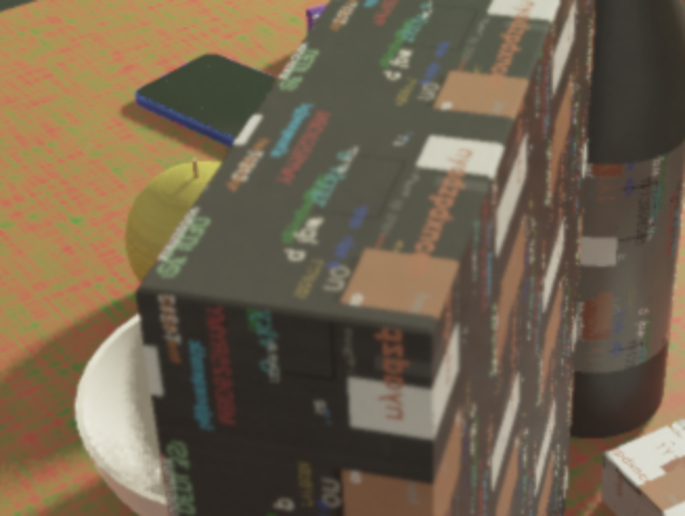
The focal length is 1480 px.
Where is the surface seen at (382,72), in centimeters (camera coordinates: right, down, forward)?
(1.0, -4.5, 35.9)

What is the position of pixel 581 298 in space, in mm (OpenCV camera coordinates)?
(103, 18, 635)

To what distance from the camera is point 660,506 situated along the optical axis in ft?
1.990

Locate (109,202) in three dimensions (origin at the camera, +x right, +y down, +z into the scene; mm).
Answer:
(-133, -32, 858)

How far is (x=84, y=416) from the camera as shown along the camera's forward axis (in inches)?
24.74

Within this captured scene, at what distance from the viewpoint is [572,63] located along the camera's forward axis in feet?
1.427

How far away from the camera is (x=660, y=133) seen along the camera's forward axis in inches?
23.23

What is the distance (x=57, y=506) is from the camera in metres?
0.665

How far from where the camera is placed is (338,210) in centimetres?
31.2

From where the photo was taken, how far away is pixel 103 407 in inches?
25.80

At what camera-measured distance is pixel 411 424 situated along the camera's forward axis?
29.3cm

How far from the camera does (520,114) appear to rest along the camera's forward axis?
34.9 centimetres
